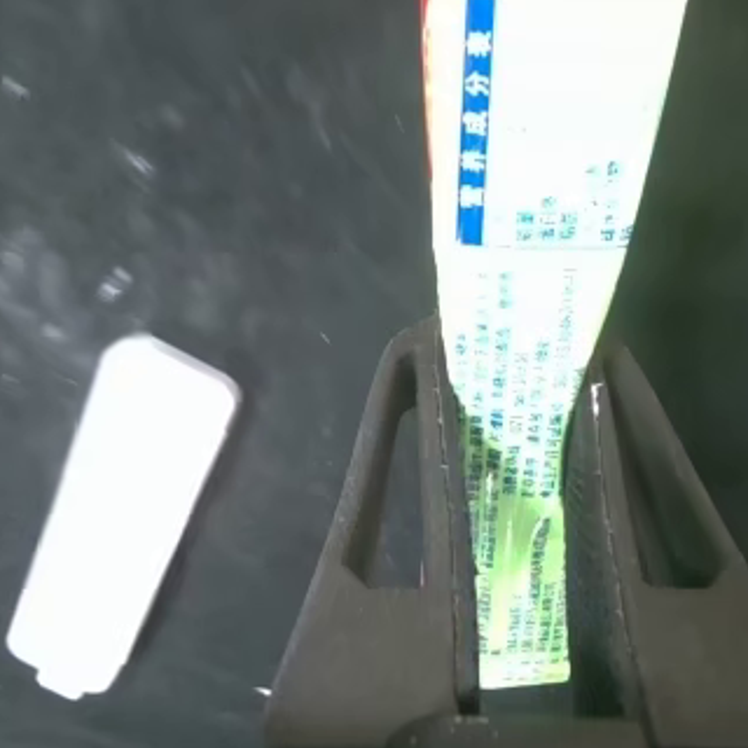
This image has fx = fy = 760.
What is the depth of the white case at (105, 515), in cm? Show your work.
Actual size ~ 4.1 cm
Opposite edges: (55, 493), (179, 548)
Apparent size = sqrt((179 - 55)**2 + (548 - 493)**2) = 136 px
Distance = focal length * actual size / apparent size = 760 * 4.1 / 136 = 22.9 cm
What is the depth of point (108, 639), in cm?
24.6
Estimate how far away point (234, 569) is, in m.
0.241
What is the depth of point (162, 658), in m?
0.259
